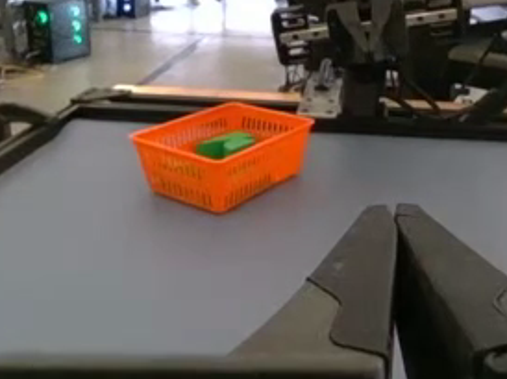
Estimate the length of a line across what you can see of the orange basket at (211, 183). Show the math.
Real span ≈ 16.3 cm
Opposite edges: (148, 182), (310, 130)
Span in the image = sqrt((310 - 148)^2 + (182 - 130)^2) = 170 px
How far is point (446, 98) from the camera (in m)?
1.002
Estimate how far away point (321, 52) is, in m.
0.598
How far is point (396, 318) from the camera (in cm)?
8.9
